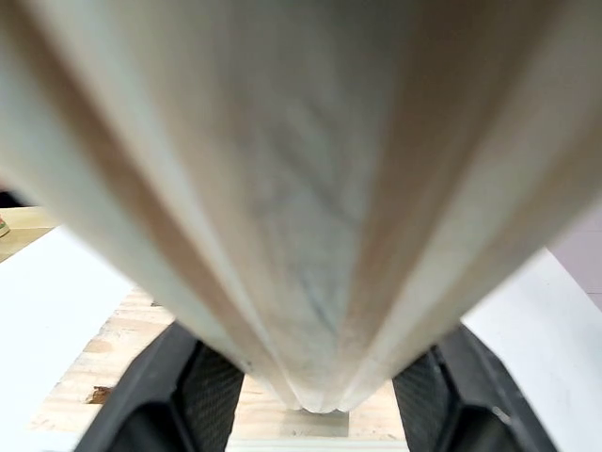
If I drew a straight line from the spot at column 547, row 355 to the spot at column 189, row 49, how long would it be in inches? 11.2
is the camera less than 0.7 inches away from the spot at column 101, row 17 No
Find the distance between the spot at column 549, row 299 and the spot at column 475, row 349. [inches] 10.6
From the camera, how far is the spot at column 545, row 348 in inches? 8.6
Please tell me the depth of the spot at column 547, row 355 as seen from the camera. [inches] 8.4
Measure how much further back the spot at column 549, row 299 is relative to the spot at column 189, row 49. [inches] 8.8
